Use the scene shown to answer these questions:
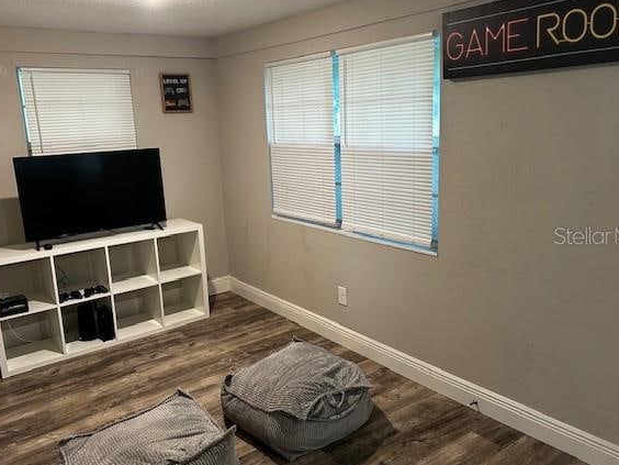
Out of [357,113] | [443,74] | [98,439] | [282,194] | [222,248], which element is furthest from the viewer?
[222,248]

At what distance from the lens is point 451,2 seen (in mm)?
2598

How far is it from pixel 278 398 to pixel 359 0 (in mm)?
2263

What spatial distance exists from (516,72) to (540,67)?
12 cm

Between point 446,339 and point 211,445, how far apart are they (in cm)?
147

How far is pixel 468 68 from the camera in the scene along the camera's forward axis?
257 cm

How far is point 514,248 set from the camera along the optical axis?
255 centimetres

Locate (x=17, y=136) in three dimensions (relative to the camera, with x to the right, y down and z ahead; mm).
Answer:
(-2050, -669, 3706)

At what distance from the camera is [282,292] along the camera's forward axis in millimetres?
4289

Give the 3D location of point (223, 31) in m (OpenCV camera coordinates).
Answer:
(-0.67, -1.57, 4.14)

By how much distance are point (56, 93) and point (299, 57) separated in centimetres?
179

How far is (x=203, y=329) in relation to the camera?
411cm

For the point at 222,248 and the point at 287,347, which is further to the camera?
the point at 222,248

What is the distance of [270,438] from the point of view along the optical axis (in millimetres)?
2502

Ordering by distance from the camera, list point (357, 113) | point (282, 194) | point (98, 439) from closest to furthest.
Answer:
point (98, 439), point (357, 113), point (282, 194)

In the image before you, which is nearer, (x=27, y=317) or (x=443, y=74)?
(x=443, y=74)

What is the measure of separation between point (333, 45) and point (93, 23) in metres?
1.65

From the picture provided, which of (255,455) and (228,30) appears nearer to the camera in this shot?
(255,455)

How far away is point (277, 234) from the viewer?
13.8ft

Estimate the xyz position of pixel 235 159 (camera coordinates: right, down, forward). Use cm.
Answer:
(-63, -62, 453)

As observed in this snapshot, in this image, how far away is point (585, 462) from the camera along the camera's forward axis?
2.40 metres

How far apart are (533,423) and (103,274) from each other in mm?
2976

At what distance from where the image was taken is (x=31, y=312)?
11.3ft
